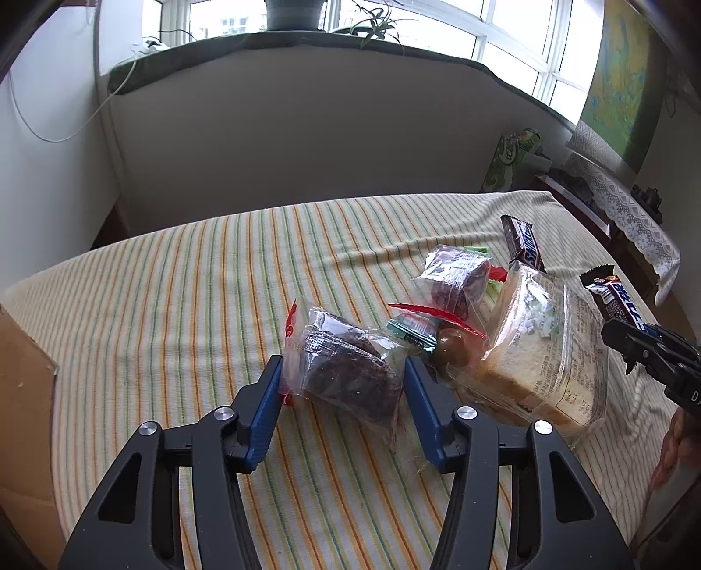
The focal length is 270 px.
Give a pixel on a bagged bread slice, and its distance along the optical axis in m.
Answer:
(539,350), 0.108 m

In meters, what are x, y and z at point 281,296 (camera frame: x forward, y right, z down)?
(0.158, -0.038, 0.002)

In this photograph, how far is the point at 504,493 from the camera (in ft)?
0.30

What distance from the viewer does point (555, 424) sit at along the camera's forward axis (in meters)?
0.09

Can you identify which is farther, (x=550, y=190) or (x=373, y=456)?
(x=550, y=190)

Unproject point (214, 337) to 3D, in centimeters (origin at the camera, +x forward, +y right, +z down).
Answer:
(13.4, -7.2, 2.5)

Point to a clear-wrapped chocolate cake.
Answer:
[345,368]

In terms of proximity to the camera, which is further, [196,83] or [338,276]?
[196,83]

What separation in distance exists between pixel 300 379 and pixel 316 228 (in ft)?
0.43

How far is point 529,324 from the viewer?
12.1cm

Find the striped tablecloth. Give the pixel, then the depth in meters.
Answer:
[184,280], 0.156 meters

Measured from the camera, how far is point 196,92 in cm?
36.9

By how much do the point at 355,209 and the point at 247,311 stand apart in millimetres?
128

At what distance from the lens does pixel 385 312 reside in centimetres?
15.9

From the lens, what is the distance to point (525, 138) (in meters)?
0.61

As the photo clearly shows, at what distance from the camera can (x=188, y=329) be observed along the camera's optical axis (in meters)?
0.13

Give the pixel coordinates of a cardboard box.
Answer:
[22,421]

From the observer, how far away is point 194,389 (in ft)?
0.38

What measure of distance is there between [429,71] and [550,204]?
0.44m

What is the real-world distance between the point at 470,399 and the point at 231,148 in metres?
0.61

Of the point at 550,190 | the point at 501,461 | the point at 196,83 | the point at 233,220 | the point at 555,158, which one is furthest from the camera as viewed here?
the point at 555,158
